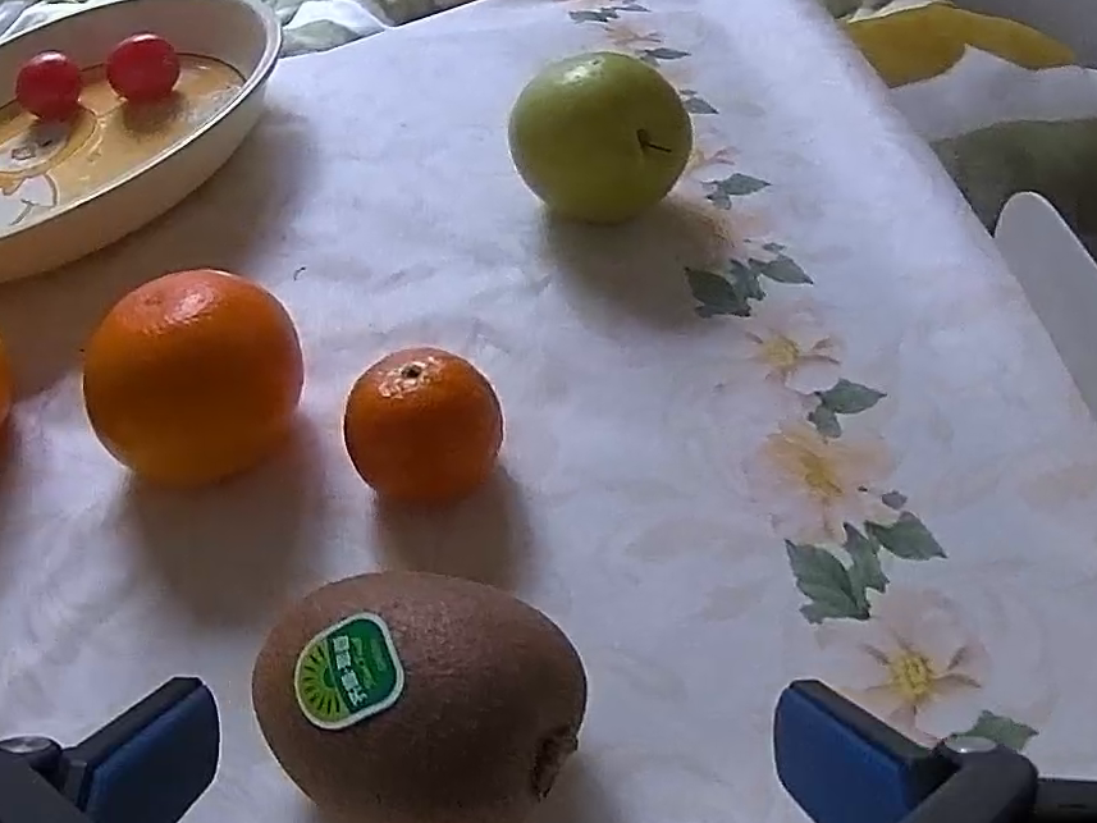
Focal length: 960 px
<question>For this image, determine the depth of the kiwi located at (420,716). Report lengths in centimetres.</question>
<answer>~15.0 centimetres.</answer>
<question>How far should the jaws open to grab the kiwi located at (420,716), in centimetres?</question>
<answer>~5.7 centimetres.</answer>
